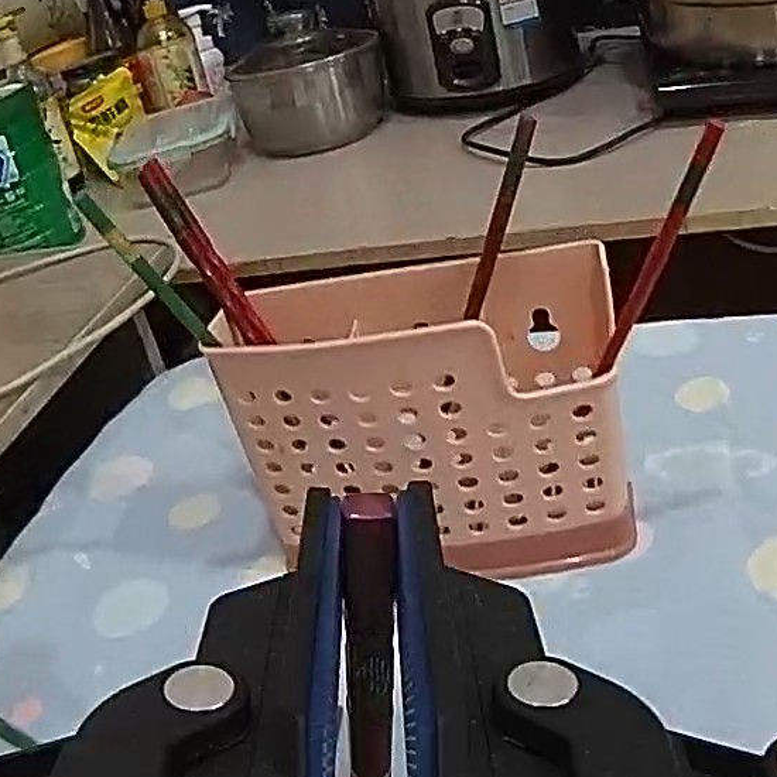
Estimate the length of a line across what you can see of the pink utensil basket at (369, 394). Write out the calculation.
Actual size ≈ 17.7 cm
Edge pixels: (246, 452), (616, 399)
Apparent size = √((616 − 246)² + (452 − 399)²) = 374 px
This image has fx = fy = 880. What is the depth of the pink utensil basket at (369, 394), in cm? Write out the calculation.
Distance from the camera = focal length × actual size ÷ apparent size = 880 × 17.7 ÷ 374 = 41.6 cm
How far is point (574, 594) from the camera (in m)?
0.40
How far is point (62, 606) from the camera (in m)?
0.47
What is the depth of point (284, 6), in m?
1.31
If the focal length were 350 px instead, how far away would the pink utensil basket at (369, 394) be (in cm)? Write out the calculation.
Distance from the camera = focal length × actual size ÷ apparent size = 350 × 17.7 ÷ 374 = 16.6 cm
